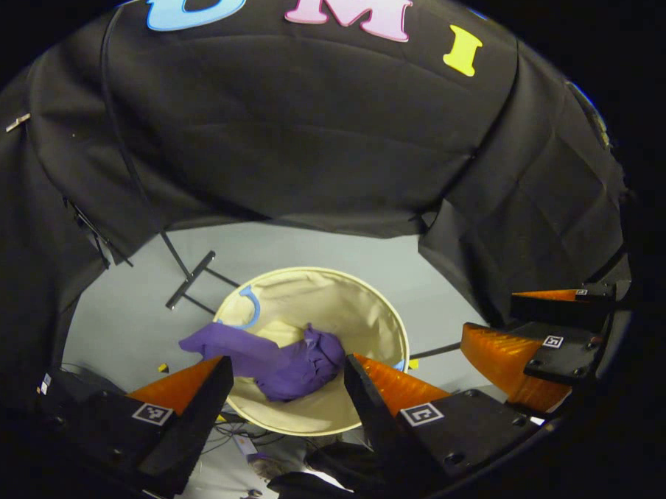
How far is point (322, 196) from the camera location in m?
0.74

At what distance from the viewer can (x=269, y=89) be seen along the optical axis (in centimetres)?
43.5

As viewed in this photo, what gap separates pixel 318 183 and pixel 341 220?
19.5cm

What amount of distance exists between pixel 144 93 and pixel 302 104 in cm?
44.3

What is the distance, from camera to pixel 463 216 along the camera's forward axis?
2.589 ft

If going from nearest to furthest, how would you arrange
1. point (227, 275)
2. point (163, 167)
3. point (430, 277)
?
1. point (163, 167)
2. point (227, 275)
3. point (430, 277)

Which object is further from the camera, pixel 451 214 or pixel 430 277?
pixel 430 277

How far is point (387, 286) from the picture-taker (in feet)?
3.10

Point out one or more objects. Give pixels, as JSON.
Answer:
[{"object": "round laundry hamper", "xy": [378, 308]}, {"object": "purple garment", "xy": [278, 359]}]

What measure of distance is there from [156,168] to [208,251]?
41.3 centimetres

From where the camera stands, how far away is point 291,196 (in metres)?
0.74

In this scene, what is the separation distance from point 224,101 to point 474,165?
745mm

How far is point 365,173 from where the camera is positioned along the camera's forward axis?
67.3cm

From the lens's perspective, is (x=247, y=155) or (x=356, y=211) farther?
(x=356, y=211)

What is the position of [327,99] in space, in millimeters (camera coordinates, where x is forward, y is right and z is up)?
(477, 7, 421)

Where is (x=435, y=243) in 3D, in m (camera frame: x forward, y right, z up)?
(0.931, 0.434, 0.026)

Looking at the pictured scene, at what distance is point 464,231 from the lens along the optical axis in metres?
0.86

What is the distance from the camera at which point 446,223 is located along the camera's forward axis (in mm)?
830
